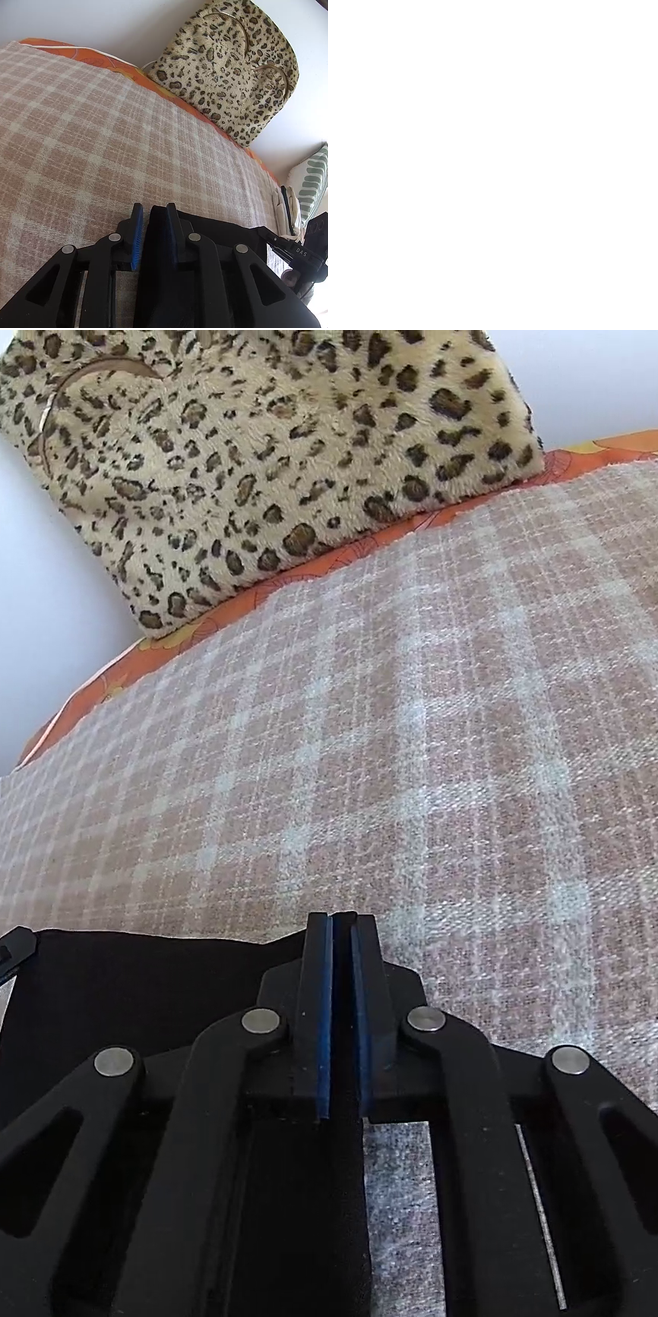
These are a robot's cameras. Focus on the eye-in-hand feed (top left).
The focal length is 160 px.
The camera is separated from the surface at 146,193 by 0.15 meters.
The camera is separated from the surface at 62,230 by 0.09 meters.
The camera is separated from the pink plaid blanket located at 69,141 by 0.13 meters.
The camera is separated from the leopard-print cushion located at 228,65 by 0.29 meters.
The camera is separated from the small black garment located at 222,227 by 0.17 meters.
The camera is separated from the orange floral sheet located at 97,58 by 0.24 meters.
